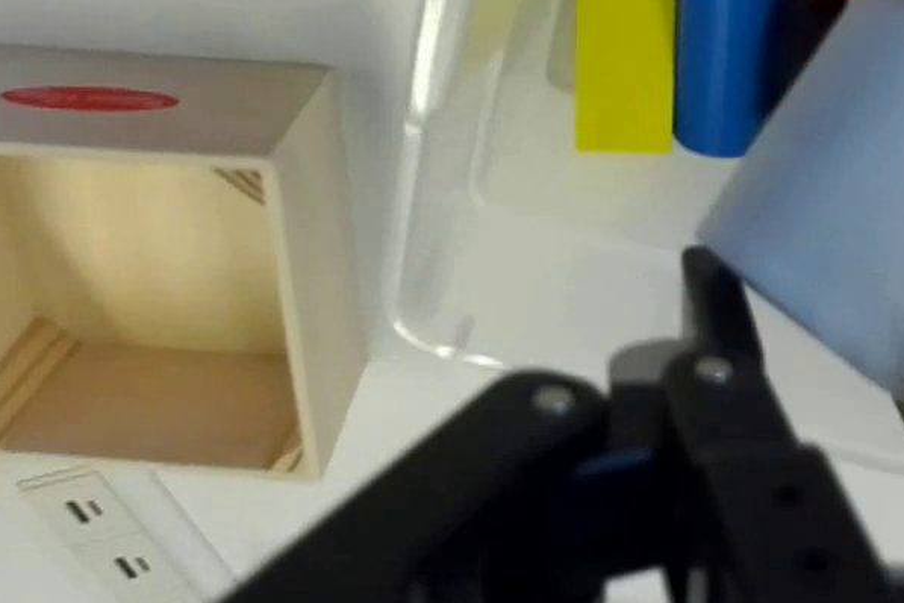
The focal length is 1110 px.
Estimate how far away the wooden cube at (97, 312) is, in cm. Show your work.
Actual span ≈ 14.3 cm
Opposite edges: (88, 458), (114, 54)
Span in the image = √((114 - 88)² + (458 - 54)²) = 405 px
Depth = focal length × actual span / span in the image = 1110 × 14.3 / 405 = 39.2 cm
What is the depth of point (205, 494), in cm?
48.7
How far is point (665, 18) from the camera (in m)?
0.328
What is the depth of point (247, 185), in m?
0.395
